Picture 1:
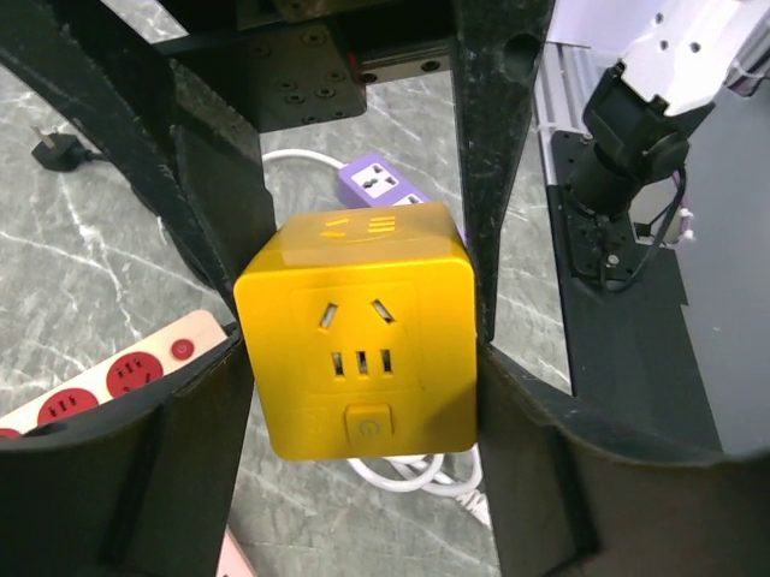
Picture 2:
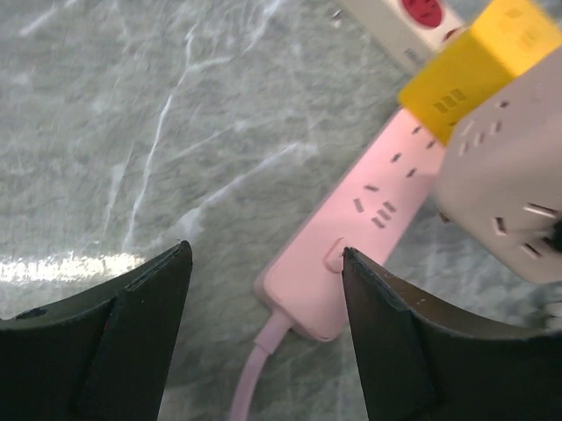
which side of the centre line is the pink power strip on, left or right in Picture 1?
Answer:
Left.
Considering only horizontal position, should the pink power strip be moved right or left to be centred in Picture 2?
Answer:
Left.
